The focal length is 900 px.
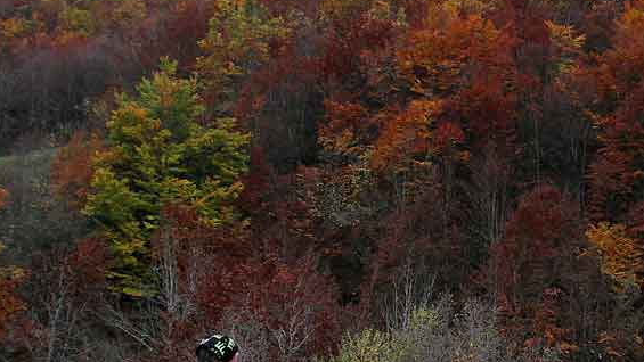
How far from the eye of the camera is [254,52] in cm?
4943

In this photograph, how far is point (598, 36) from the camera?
45492 millimetres

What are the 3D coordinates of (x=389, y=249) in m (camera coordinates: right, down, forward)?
(2.42, 2.47, 31.92)

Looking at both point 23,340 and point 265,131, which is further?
point 265,131

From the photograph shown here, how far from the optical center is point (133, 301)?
35319 mm

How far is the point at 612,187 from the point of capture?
1378 inches

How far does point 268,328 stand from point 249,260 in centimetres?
1260

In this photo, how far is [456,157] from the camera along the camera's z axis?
37.3m

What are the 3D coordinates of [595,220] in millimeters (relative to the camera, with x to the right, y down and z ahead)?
(10677, 1518, 33965)

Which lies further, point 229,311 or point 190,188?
point 190,188

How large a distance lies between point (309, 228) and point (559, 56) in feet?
51.5

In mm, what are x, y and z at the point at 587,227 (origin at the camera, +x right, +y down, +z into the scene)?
(9711, 1674, 31848)

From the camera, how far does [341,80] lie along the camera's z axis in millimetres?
43238

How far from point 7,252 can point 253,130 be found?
12.2m

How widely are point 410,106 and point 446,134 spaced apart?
7.57 feet

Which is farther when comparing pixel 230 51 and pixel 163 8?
pixel 163 8

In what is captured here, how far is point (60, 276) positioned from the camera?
1162 inches

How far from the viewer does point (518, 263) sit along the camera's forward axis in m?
29.2

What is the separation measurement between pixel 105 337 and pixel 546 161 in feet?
68.2

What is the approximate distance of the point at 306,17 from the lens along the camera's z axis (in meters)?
52.1

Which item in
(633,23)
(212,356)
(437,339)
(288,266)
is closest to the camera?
(212,356)

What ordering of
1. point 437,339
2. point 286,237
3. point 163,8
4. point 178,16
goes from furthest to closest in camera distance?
point 163,8, point 178,16, point 286,237, point 437,339

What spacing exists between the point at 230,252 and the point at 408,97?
1238 centimetres
